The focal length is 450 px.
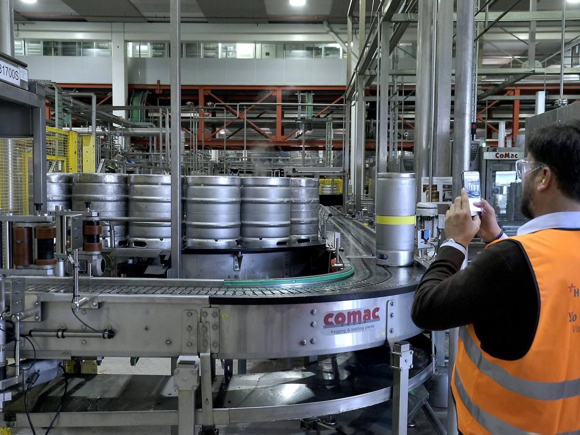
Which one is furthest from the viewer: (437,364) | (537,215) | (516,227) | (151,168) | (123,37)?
(123,37)

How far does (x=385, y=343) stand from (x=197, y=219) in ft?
4.93

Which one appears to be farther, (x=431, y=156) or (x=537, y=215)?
(x=431, y=156)

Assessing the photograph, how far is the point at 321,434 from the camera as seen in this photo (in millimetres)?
2855

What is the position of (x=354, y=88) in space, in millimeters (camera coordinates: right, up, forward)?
(1407, 2813, 9884)

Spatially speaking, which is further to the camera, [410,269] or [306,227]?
[306,227]

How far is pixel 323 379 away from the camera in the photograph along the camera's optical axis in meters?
2.58

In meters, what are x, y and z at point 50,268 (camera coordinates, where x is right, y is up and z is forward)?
(-1.11, -0.24, 2.08)

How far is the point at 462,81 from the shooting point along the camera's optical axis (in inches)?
99.1

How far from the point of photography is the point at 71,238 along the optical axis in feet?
6.36

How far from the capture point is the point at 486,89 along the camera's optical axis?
13.0m

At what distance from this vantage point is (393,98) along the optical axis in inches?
418

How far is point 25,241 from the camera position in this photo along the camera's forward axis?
199 centimetres

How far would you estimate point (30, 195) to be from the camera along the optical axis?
4.36m

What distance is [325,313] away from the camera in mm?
2107

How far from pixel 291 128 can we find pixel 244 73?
314 cm

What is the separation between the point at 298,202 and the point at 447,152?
3.84 feet

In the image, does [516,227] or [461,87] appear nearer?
[461,87]

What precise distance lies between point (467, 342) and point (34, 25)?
1792cm

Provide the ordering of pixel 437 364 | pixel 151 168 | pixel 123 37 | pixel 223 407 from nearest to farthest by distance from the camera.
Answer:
pixel 223 407
pixel 437 364
pixel 151 168
pixel 123 37

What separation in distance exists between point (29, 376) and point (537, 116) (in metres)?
4.22

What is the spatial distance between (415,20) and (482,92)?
20.5 feet

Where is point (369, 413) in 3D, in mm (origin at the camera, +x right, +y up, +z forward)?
(517, -1275, 2947)
